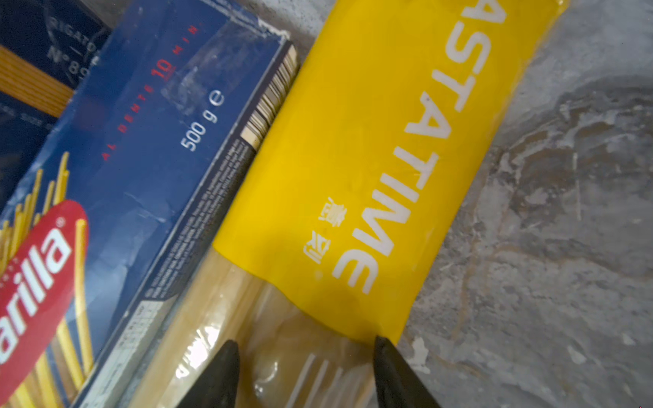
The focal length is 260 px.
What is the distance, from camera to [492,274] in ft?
0.369

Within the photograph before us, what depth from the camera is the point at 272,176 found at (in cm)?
9.6

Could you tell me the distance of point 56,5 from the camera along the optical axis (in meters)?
0.090

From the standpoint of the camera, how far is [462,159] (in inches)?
3.83

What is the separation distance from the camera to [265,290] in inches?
3.49

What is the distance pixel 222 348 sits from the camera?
0.253 feet

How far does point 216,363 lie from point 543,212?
0.446ft

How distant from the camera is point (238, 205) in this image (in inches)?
3.88

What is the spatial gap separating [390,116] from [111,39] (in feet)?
0.368

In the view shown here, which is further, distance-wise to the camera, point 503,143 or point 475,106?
point 503,143

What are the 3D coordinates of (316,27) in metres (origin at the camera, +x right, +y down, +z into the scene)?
(-0.006, -0.084, 0.131)

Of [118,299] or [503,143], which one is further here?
[503,143]

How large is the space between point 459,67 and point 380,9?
36 mm

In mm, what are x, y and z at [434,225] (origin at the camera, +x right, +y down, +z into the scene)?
(39, 7, 95)

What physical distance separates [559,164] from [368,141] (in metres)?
0.088

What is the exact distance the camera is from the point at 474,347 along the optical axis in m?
0.110
